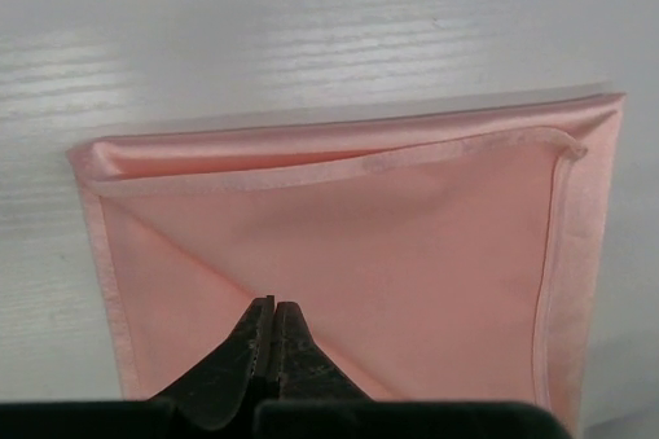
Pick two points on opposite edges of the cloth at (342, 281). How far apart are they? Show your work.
Actual size ≈ 25.1 cm
Edges: (105, 302), (597, 260)
Size in pixels = √((597 − 105)² + (302 − 260)²) = 494 px
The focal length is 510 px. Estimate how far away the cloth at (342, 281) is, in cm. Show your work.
Depth = focal length × actual size / size in pixels = 510 × 25.1 / 494 = 25.9 cm
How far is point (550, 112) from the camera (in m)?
0.24
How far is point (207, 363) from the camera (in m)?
0.10
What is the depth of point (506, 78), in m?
0.23
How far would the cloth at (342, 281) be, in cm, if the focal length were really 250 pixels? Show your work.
Depth = focal length × actual size / size in pixels = 250 × 25.1 / 494 = 12.7 cm
